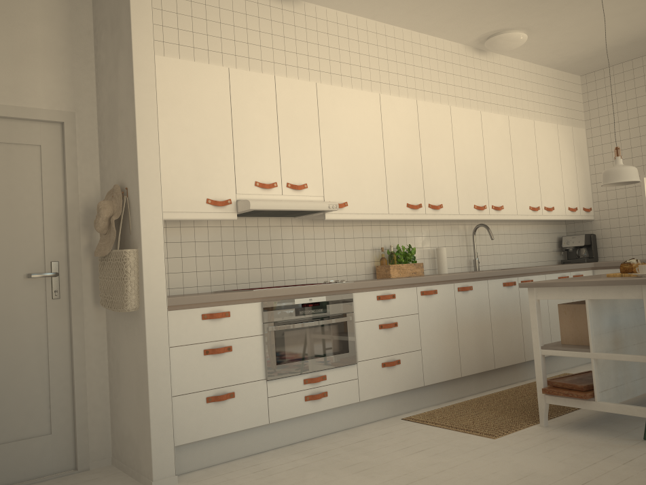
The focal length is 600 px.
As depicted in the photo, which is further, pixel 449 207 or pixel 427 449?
pixel 449 207

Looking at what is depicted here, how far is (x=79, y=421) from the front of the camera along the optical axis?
3356mm

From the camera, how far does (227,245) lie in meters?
4.02

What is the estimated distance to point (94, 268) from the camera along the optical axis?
348cm

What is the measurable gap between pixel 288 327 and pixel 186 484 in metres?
1.01

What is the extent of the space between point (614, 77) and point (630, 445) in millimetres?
4199

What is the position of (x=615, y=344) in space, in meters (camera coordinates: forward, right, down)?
(3.55, 1.71, 0.60)

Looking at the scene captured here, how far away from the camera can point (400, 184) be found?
4.59 meters

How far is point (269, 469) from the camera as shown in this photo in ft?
10.5

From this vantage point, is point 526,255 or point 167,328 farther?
point 526,255

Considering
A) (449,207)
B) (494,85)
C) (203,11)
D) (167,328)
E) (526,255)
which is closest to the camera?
(167,328)

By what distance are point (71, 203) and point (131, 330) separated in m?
0.84

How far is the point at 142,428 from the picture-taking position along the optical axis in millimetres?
3068

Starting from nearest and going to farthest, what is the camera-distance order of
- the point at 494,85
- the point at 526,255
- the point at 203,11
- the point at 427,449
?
the point at 427,449
the point at 203,11
the point at 494,85
the point at 526,255

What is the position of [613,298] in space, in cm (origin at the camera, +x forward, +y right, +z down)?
(329, 157, 30)

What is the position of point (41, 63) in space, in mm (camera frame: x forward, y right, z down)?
(3390, -1600, -1014)

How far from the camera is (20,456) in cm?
320

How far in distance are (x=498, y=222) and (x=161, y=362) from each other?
12.6 ft

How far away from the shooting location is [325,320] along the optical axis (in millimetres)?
3724

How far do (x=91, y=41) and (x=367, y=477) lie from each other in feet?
9.53

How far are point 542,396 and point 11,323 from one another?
305 cm

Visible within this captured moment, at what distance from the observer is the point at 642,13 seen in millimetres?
4822

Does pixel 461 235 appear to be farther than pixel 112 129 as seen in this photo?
Yes
